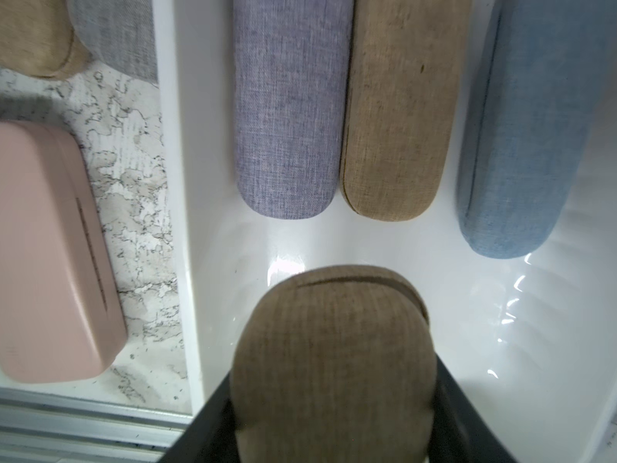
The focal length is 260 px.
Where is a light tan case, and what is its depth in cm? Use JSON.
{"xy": [48, 312], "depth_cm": 16.4}
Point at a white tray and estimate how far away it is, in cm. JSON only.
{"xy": [539, 323], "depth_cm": 18.3}
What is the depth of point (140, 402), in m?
0.222
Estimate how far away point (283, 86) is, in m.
0.132
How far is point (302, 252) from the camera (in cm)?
19.3
